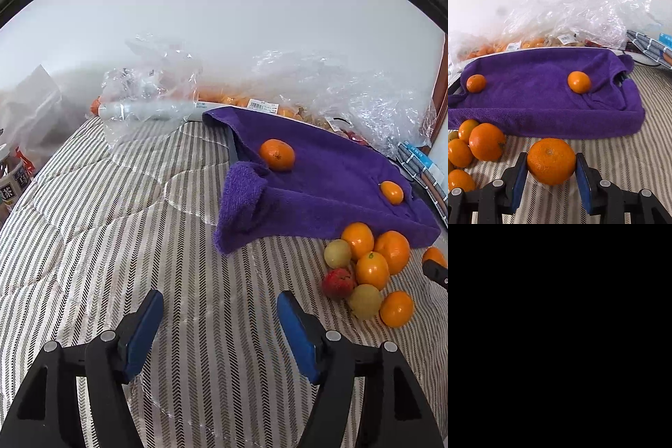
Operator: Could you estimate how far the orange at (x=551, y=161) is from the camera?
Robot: Looking through the camera, the orange at (x=551, y=161) is about 9.8 centimetres away.
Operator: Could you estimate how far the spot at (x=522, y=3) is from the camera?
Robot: Looking through the camera, the spot at (x=522, y=3) is about 35.3 centimetres away.
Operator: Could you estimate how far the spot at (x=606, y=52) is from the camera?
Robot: Looking through the camera, the spot at (x=606, y=52) is about 27.0 centimetres away.
